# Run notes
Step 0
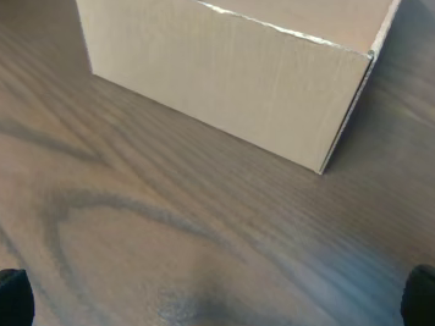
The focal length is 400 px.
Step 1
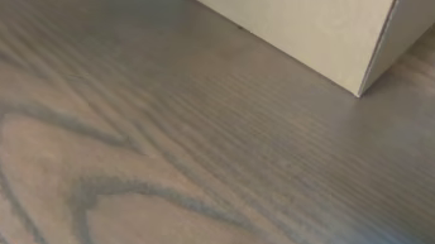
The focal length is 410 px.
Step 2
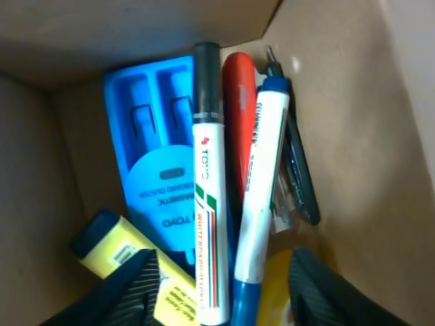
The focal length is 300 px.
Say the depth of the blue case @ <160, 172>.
14.6 centimeters

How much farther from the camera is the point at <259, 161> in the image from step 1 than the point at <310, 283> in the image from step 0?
3.8 centimeters

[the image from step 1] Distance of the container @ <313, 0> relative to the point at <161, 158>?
14.8 centimeters

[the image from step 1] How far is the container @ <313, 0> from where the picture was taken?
27.9 centimeters

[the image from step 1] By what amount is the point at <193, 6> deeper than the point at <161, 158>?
10.8 centimeters

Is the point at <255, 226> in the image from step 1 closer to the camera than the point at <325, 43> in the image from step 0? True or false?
False

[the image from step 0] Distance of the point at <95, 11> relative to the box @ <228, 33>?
10.6 centimeters

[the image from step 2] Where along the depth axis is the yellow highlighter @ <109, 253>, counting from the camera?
12.7 centimeters

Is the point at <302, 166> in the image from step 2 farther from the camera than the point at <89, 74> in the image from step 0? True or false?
False

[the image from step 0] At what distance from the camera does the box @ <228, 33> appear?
22.6 centimeters

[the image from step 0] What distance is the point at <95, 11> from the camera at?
27.1 centimeters

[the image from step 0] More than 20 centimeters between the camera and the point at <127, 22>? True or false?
True

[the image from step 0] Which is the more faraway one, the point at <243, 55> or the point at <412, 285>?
The point at <243, 55>

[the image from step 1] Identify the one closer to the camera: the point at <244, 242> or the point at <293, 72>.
The point at <244, 242>

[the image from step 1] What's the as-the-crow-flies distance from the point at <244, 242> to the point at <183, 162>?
6.5 centimeters

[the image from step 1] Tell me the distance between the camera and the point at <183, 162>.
25.9 centimeters

